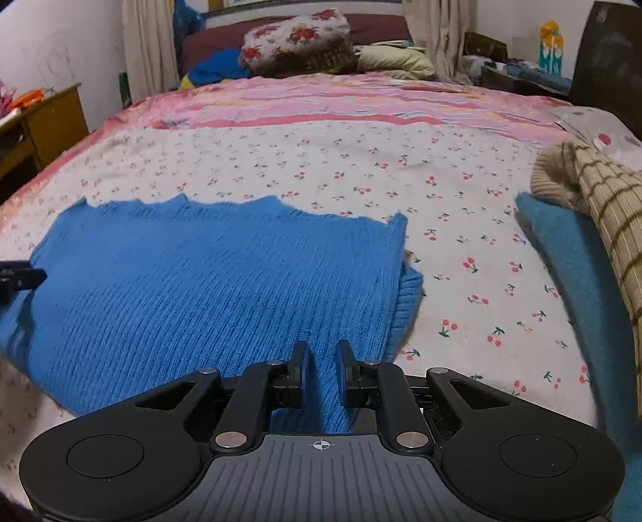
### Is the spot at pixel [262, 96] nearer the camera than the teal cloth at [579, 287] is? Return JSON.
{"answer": false}

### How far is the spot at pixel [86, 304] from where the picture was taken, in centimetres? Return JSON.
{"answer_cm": 17.6}

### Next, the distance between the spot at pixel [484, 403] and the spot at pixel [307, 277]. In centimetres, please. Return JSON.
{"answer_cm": 14.1}

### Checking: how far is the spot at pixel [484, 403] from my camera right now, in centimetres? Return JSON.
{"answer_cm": 6.7}

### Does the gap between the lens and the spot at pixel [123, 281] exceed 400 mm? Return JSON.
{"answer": false}

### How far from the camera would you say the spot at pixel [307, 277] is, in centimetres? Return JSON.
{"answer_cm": 19.6}

